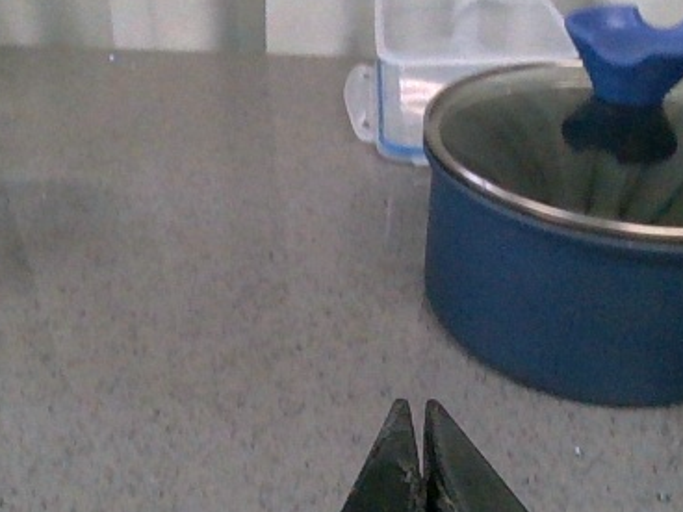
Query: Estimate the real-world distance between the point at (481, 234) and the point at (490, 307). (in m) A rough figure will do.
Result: ~0.03 m
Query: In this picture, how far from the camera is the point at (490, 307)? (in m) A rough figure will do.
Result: ~0.30 m
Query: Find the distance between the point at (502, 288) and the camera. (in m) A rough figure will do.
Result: ~0.29 m
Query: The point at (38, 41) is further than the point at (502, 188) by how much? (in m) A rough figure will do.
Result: ~0.44 m
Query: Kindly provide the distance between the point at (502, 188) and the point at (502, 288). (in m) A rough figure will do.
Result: ~0.04 m
